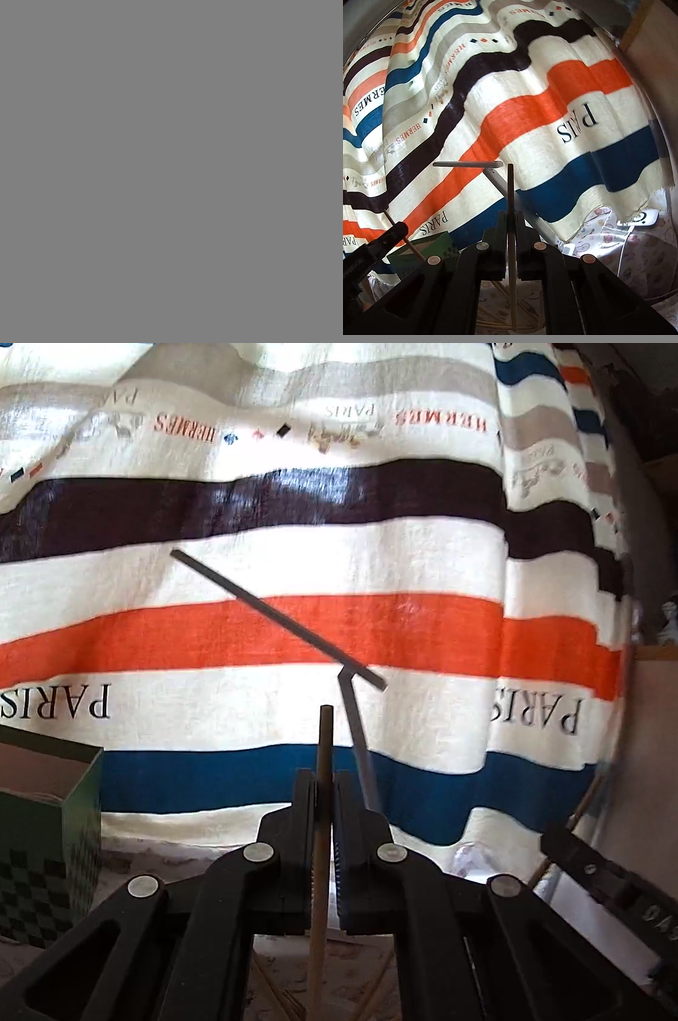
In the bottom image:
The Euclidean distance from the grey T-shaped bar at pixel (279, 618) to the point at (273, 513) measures 104 mm.
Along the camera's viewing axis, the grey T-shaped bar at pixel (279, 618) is 317 mm out.
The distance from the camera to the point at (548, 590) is 324 mm.
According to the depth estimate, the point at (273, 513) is 321 mm from the camera.
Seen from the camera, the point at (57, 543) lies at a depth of 205 mm.
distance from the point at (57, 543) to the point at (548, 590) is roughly 438 mm
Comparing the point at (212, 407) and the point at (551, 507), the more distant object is the point at (551, 507).
